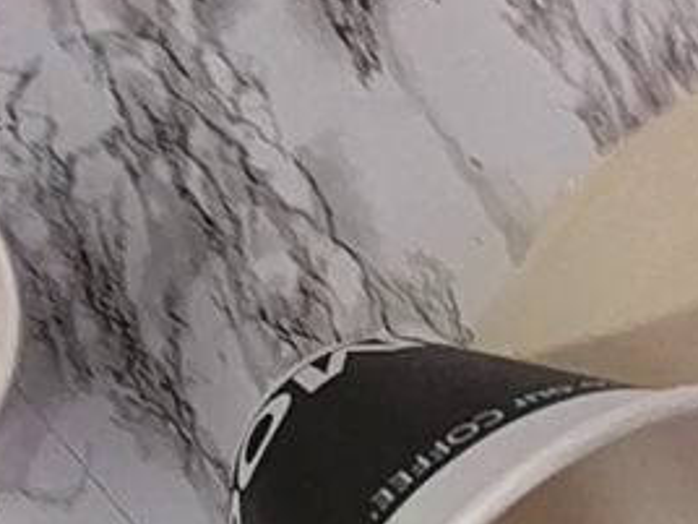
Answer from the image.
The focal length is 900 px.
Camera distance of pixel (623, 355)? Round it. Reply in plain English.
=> The camera's distance to pixel (623, 355) comes out to 25 centimetres.
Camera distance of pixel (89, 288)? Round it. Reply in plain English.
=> The camera's distance to pixel (89, 288) comes out to 31 centimetres.
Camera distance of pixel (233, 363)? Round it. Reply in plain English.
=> The camera's distance to pixel (233, 363) comes out to 32 centimetres.
